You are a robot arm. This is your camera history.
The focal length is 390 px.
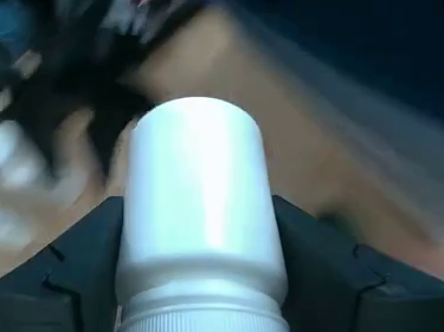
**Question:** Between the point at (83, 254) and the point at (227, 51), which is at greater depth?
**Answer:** the point at (227, 51)

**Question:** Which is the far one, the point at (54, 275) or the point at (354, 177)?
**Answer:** the point at (354, 177)

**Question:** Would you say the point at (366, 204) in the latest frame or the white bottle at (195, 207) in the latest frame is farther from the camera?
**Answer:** the point at (366, 204) in the latest frame

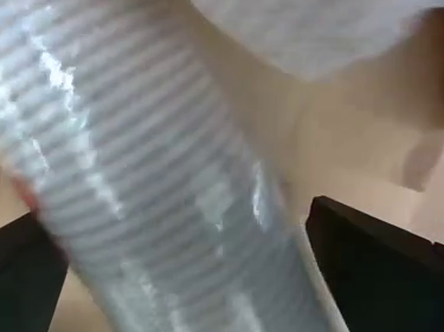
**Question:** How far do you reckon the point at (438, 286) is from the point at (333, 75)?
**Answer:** ~6.2 cm

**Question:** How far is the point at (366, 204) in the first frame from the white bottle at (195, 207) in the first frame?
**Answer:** ~34.4 cm

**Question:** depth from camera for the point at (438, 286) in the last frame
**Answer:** ~7.0 cm

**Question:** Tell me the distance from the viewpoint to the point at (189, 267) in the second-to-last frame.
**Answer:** ~7.7 cm

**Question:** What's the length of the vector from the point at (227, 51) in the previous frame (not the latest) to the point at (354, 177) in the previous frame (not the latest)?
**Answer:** ~23.0 cm

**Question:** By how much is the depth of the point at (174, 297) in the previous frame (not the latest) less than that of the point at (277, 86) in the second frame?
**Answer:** 3.7 cm

